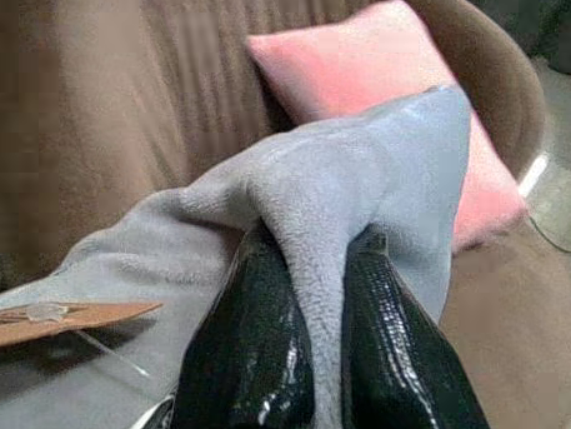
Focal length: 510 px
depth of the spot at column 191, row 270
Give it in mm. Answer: 120
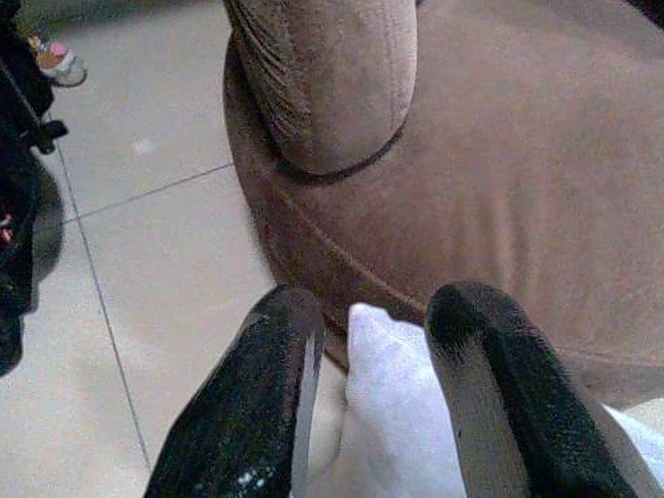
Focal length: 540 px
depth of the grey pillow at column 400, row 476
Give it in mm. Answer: 388
